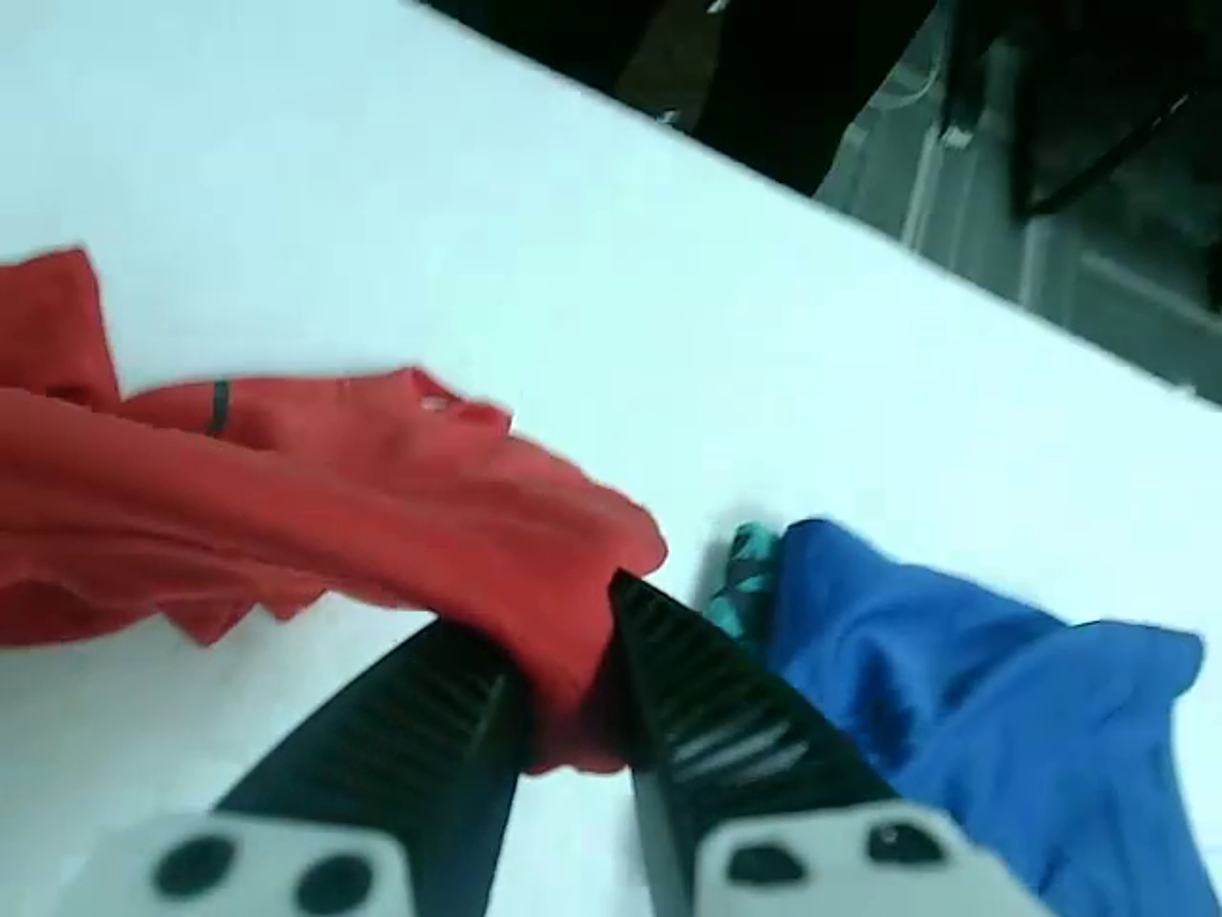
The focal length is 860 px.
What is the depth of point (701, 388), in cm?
36.4
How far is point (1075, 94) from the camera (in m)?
1.68
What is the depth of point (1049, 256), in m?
1.48
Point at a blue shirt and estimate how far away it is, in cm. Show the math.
Pixel: (955, 688)
Edge pixels: (771, 665), (1179, 791)
Size in the image = √((1179 − 771)² + (791 − 665)²) = 427 px
Actual size ≈ 15.0 cm
Depth = focal length × actual size ÷ size in the image = 860 × 15.0 ÷ 427 = 30.2 cm
